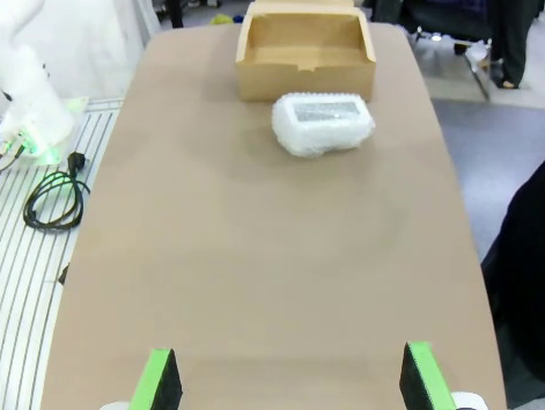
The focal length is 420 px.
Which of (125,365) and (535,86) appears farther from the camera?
(535,86)

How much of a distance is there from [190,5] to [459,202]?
2776mm

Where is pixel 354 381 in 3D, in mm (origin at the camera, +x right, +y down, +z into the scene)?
(97, 207, 461)

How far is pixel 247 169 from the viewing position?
66.7cm

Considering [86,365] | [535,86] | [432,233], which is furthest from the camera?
[535,86]

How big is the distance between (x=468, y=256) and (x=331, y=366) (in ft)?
0.833

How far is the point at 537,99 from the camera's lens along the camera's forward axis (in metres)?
2.227

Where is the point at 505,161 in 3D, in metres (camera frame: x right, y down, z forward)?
(1.166, -0.236, 1.899)

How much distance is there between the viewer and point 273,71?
2.338ft

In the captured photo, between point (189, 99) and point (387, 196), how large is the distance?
416mm

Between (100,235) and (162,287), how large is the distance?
143 mm

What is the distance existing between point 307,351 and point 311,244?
0.500ft

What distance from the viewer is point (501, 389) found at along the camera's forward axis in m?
0.436

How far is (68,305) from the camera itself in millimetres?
536

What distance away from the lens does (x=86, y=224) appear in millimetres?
620

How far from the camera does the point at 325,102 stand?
0.662 m

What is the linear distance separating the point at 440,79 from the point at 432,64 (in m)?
0.151

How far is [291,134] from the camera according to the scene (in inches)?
24.93

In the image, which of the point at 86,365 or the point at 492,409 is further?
the point at 86,365

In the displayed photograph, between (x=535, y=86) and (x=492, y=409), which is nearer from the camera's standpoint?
(x=492, y=409)

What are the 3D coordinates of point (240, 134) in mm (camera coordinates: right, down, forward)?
(-55, -120, 716)

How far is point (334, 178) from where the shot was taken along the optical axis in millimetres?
648

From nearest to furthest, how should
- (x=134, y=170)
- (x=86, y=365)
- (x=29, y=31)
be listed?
(x=86, y=365)
(x=134, y=170)
(x=29, y=31)
